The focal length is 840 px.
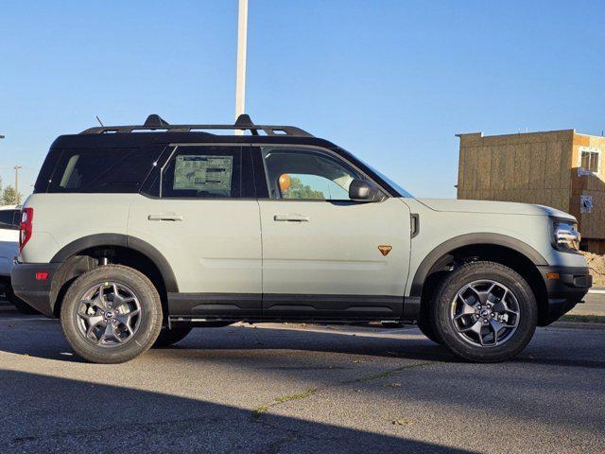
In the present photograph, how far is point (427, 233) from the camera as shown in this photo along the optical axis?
7105 mm

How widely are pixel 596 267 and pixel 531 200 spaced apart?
15.2 metres

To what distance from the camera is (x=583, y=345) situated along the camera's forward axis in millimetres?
8664

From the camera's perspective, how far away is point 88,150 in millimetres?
7410

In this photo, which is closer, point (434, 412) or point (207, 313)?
point (434, 412)

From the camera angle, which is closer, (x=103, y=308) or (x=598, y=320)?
(x=103, y=308)

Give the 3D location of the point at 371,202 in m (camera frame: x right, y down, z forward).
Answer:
(0.58, -0.20, 7.11)

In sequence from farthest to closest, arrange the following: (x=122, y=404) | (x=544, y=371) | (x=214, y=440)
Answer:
(x=544, y=371)
(x=122, y=404)
(x=214, y=440)

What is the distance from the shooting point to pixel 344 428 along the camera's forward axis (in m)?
4.59

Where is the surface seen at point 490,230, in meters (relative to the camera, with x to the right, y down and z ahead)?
(1.58, 0.03, 7.12)

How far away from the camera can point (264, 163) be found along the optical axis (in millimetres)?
7348

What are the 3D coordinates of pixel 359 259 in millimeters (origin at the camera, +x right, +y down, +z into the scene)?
(477, 272, 7043)

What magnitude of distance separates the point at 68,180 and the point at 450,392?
12.4 ft

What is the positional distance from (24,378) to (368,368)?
2643 mm

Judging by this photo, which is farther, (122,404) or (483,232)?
(483,232)

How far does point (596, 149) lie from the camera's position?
46.5 meters

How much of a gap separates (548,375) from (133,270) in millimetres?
3484

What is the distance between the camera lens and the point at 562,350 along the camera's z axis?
8.27 metres

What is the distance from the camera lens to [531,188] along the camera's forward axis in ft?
157

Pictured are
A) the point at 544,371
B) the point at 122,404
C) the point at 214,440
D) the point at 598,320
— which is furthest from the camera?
the point at 598,320

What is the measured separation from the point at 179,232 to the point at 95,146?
3.67ft

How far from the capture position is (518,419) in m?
4.88

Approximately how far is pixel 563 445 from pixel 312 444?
4.18 ft
